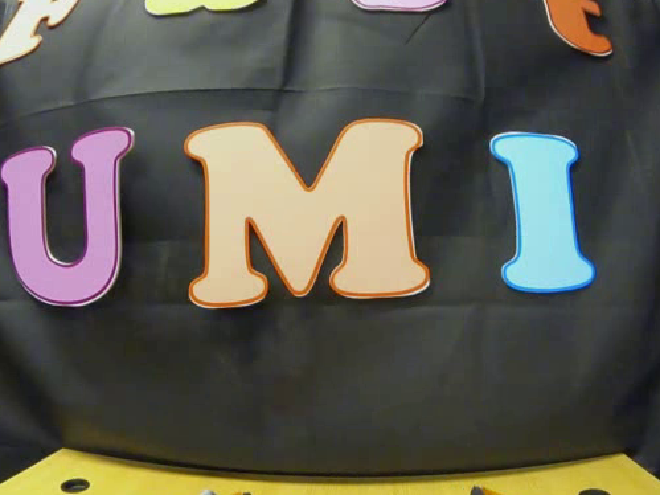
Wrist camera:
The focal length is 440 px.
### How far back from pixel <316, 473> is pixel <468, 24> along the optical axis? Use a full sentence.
The depth gap between pixel <316, 473> and the farther pixel <468, 24> is 0.164 meters.

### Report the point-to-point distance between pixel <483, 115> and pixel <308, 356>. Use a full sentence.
Pixel <483, 115> and pixel <308, 356> sit about 0.570 meters from each other.

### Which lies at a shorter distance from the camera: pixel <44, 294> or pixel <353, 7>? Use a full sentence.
Between pixel <44, 294> and pixel <353, 7>, the lens is nearest to pixel <44, 294>.

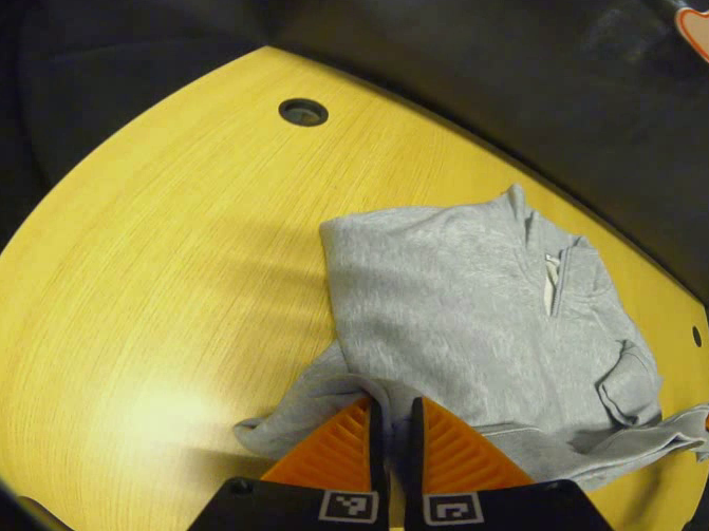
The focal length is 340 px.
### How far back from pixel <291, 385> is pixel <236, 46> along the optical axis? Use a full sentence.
The depth gap between pixel <291, 385> and the farther pixel <236, 46> is 0.118 meters.

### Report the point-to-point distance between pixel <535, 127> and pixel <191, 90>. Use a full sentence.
Pixel <535, 127> and pixel <191, 90> sit about 0.391 meters from each other.

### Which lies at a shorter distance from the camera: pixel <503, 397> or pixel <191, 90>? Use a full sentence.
Between pixel <503, 397> and pixel <191, 90>, the lens is nearest to pixel <503, 397>.

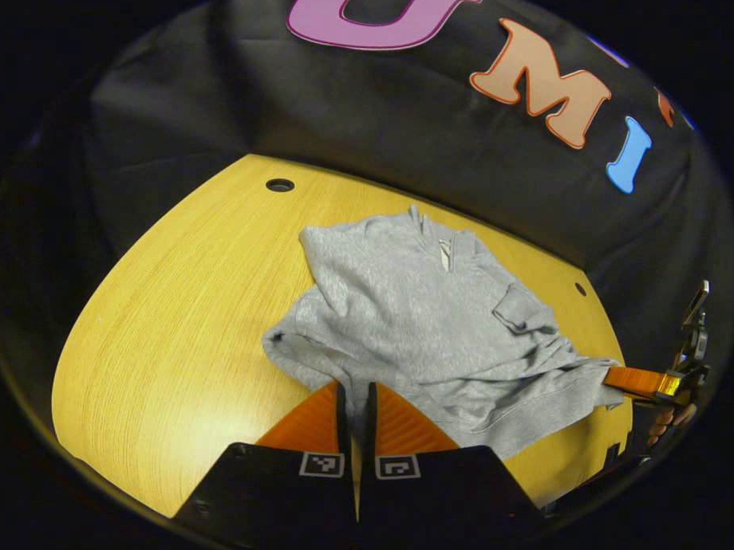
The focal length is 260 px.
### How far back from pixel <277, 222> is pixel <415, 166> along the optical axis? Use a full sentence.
The depth gap between pixel <277, 222> and the farther pixel <415, 166> is 0.075 meters.

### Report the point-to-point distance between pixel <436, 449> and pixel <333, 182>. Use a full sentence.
Pixel <436, 449> and pixel <333, 182> sit about 0.526 meters from each other.

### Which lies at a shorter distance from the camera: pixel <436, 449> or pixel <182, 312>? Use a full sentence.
Between pixel <436, 449> and pixel <182, 312>, the lens is nearest to pixel <436, 449>.

